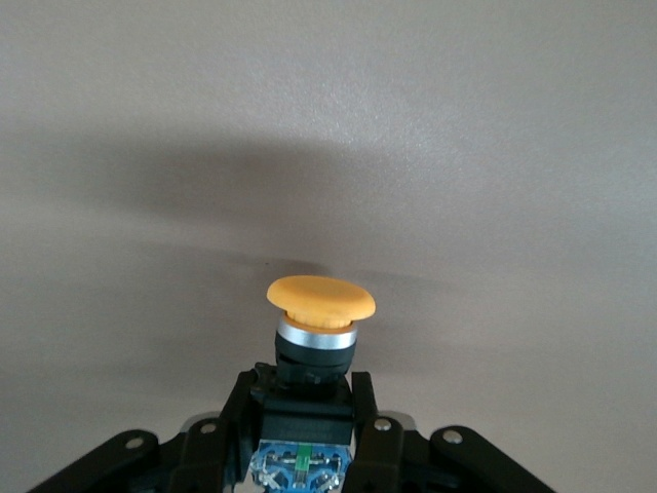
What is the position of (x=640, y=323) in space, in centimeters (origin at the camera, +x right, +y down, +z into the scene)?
(16.3, 3.9, 20.7)

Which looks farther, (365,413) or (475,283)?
(475,283)

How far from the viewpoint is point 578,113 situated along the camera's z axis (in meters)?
0.178

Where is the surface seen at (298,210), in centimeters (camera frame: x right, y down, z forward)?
(-1.5, -1.7, 17.9)

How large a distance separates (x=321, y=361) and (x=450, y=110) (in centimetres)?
12.0

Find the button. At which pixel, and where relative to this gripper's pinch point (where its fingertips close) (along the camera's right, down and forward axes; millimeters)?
(319, 307), offset (7, -39, -26)

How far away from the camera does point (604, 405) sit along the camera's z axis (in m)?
0.218

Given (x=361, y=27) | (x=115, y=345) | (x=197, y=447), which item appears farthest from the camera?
(x=115, y=345)

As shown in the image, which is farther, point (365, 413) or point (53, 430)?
point (53, 430)

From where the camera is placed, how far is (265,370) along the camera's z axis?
0.502 feet

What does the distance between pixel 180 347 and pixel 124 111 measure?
0.109m

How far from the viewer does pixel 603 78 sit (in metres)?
0.175

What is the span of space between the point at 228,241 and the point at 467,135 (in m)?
0.118

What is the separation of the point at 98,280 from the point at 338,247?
111mm

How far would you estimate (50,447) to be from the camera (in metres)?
0.198

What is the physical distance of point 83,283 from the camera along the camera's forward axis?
0.180 meters

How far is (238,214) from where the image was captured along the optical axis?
178mm

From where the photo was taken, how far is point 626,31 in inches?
6.74
